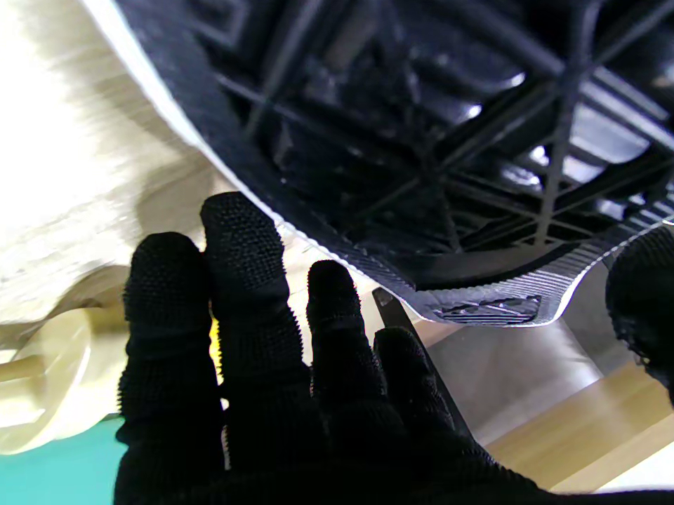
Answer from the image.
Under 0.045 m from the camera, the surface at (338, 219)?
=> no
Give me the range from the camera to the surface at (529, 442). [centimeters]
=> 34.8
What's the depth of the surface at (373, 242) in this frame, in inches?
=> 2.9
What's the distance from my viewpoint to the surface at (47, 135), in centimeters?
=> 7.4
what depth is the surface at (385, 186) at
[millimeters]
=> 58
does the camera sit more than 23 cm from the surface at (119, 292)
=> no
